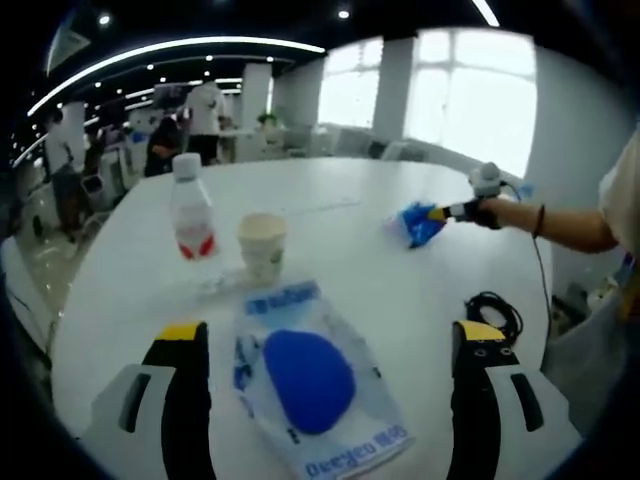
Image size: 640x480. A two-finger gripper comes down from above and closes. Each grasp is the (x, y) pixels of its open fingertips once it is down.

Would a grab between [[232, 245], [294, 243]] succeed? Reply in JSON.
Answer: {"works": true}

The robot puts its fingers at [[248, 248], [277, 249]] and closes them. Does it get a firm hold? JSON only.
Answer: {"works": false, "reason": "too_narrow"}

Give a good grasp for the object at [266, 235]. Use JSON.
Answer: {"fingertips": [[232, 247], [293, 243]]}

